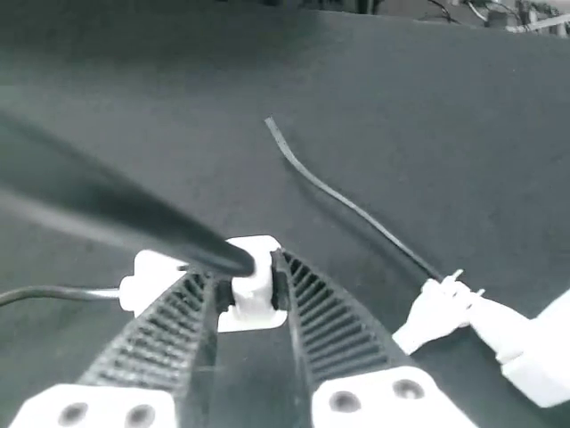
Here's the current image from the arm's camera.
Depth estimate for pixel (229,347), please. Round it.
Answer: 18 cm.
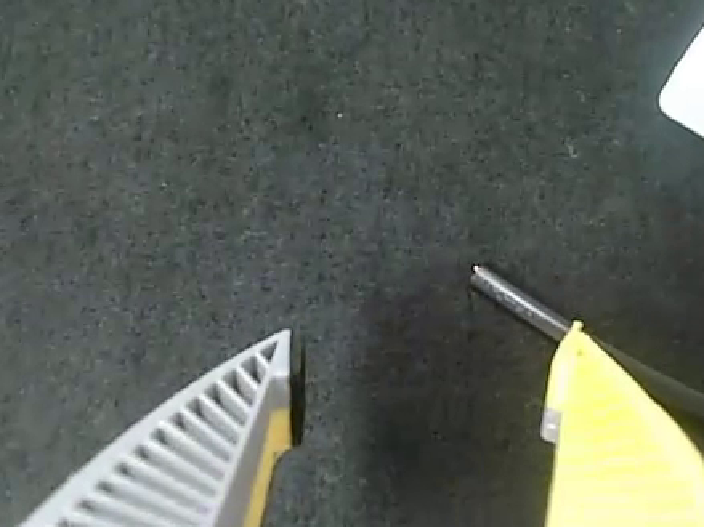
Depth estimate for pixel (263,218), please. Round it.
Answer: 14 cm.
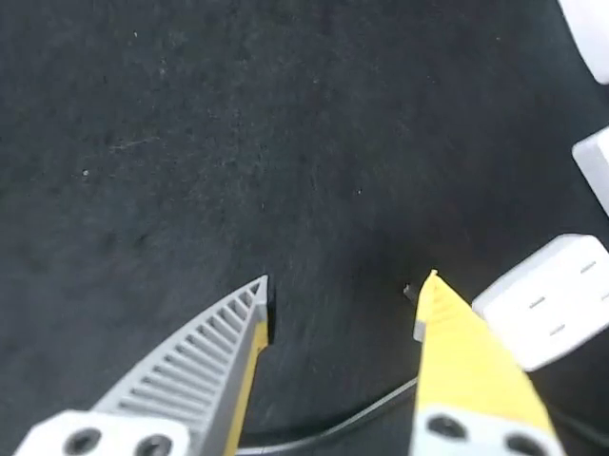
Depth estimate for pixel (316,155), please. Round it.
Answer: 17 cm.
